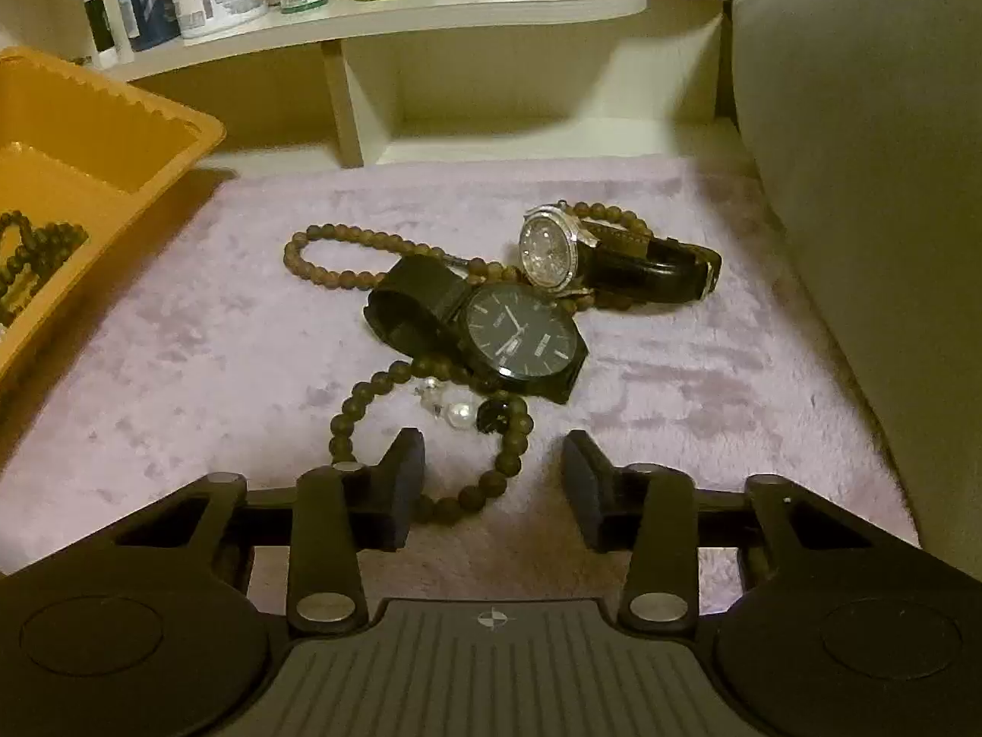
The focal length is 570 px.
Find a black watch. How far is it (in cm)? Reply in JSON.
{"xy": [512, 335], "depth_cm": 19.1}
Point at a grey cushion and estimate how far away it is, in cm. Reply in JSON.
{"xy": [917, 68], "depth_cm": 13.6}
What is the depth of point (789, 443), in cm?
16.7
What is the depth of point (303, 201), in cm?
31.3
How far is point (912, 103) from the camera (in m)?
0.140
